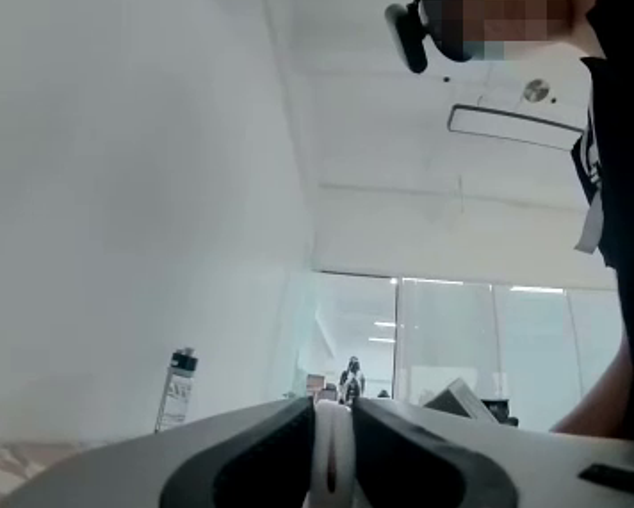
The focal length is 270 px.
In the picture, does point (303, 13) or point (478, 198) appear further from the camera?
point (478, 198)

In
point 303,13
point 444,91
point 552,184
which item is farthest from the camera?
point 552,184

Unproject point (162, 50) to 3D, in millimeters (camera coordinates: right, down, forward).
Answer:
(-404, -522, 549)

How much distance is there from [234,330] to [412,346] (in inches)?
99.51

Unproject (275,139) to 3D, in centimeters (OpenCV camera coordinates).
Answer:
(-27.3, -73.0, 164.0)

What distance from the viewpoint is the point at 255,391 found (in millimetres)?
1510

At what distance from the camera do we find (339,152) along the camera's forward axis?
9.625ft

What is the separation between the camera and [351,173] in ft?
10.634

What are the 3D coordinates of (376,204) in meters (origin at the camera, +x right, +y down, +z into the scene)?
(0.796, -0.674, 3.502)

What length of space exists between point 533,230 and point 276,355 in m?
3.781

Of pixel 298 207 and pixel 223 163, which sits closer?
pixel 223 163

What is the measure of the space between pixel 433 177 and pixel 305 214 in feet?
5.400

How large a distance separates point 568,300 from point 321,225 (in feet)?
12.174

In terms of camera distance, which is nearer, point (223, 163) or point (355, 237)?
point (223, 163)

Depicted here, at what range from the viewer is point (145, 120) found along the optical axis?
557 mm

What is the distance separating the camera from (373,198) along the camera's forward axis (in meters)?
3.525

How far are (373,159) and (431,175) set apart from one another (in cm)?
76.9

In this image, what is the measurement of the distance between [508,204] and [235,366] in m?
3.978

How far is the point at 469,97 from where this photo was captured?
1.932 m

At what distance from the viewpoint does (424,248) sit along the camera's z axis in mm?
3295

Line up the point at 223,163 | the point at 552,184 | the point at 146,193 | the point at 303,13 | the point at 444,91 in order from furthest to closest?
the point at 552,184
the point at 444,91
the point at 303,13
the point at 223,163
the point at 146,193

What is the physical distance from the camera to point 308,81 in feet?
6.963

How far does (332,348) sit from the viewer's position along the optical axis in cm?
323.7
